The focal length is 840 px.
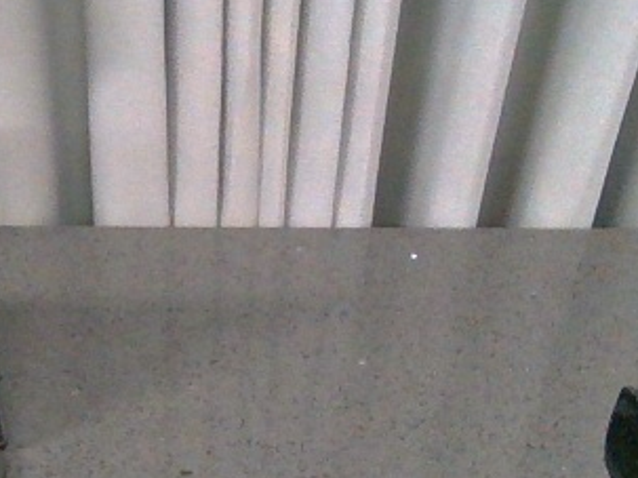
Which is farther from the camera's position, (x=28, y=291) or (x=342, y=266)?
(x=342, y=266)

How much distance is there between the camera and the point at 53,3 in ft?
1.798

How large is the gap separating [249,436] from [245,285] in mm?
144

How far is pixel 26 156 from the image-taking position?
1.925ft

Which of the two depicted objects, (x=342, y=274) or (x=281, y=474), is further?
(x=342, y=274)

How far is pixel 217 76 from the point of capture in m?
0.564

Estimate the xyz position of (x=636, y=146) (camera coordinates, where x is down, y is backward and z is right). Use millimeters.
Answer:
(-71, -681, 238)

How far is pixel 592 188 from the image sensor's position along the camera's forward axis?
0.676 m

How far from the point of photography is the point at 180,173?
608mm

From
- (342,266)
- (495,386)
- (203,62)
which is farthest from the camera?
(342,266)

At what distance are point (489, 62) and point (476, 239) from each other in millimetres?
136

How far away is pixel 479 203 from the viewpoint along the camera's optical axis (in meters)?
0.674

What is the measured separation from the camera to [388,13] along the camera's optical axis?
55.6 centimetres

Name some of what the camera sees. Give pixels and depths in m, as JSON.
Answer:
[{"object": "worktop", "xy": [350, 449], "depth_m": 0.454}]

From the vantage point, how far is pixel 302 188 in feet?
2.069

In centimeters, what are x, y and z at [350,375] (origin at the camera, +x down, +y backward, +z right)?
(8.1, -50.5, 1.7)

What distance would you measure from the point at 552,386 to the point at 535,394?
15 mm
